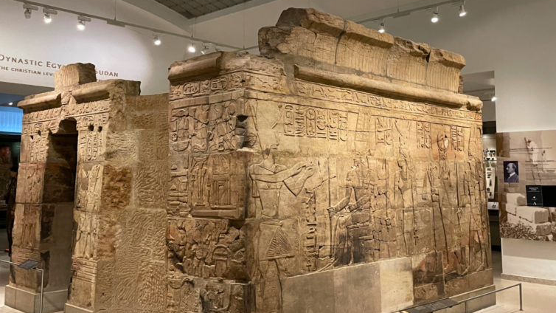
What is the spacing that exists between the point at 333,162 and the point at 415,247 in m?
1.55

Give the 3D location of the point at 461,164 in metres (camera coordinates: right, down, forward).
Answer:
(2.34, 0.10, 6.14)

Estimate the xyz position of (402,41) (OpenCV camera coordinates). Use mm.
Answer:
(1366, -1257, 5365)

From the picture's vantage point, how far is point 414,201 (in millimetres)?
5329

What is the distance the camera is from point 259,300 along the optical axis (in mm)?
3763

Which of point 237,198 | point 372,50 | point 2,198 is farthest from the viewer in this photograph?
point 2,198

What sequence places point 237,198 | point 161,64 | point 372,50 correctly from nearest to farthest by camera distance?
point 237,198 → point 372,50 → point 161,64

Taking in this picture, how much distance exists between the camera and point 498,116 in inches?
323

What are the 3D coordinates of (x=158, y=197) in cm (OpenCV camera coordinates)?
(-130, 45, 521)

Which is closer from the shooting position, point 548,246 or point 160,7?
point 548,246

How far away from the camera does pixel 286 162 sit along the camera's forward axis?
4.10 m

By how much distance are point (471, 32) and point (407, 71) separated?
11.8 ft

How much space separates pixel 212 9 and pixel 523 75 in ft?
22.8

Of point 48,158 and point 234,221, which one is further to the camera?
point 48,158

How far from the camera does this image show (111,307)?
508cm

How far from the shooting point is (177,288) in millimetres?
4135

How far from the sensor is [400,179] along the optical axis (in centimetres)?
519

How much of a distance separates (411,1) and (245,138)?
6711mm

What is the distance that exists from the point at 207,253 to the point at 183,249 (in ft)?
0.94

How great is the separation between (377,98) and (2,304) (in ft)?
18.2

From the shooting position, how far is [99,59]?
32.1 feet

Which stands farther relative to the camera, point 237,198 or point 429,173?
point 429,173

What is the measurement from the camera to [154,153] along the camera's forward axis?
5.25 meters
